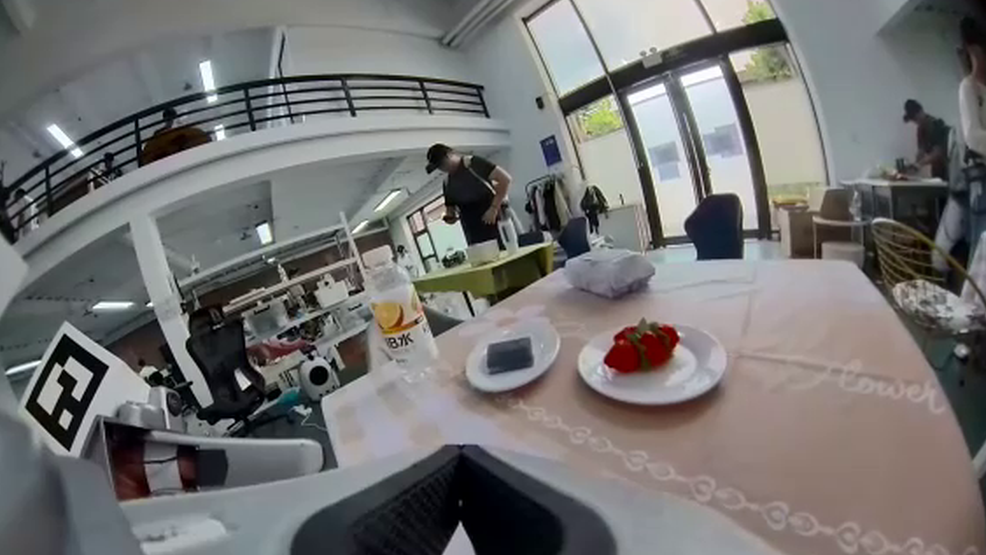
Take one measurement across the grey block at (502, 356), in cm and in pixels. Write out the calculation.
Physical size ≈ 5.8 cm
Endpoints: (486, 360), (532, 350)
Size in pixels = sqrt((532 - 486)^2 + (360 - 350)^2) = 47 px
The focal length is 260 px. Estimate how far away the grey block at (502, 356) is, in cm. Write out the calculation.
Distance from the camera = focal length * physical size / size in pixels = 260 * 5.8 / 47 = 32.1 cm
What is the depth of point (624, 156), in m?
3.237
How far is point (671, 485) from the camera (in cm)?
12.5
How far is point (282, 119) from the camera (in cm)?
241.2
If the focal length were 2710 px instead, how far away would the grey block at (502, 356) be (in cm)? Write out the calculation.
Distance from the camera = focal length * physical size / size in pixels = 2710 * 5.8 / 47 = 334.4 cm
